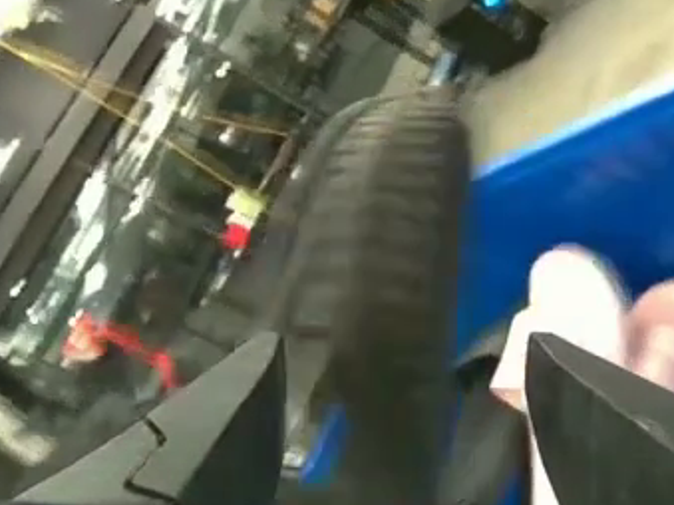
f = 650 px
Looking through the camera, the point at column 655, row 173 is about 41 centimetres away.
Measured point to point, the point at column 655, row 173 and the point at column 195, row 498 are 42 centimetres apart.
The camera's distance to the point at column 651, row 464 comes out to 7 centimetres.
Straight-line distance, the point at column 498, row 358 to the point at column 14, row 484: 43 centimetres.
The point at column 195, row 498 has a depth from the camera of 6 centimetres.
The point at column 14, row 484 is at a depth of 20 centimetres.
